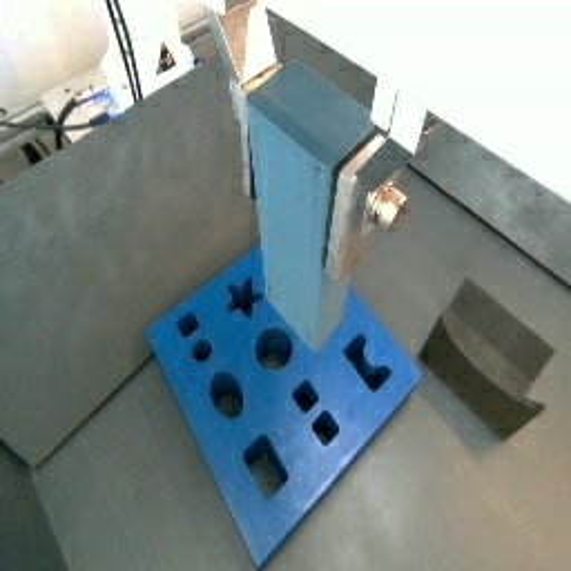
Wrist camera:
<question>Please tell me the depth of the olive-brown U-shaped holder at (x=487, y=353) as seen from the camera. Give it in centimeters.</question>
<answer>46.0 centimeters.</answer>
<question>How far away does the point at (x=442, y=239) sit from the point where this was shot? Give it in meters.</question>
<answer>0.556 meters.</answer>
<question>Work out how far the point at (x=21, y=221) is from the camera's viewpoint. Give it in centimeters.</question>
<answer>35.3 centimeters.</answer>
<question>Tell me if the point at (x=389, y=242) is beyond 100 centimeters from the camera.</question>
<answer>Nope.</answer>
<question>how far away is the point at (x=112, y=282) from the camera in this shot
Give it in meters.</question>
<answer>0.418 meters.</answer>
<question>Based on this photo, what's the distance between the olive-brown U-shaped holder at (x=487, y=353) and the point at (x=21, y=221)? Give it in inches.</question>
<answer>22.2 inches.</answer>
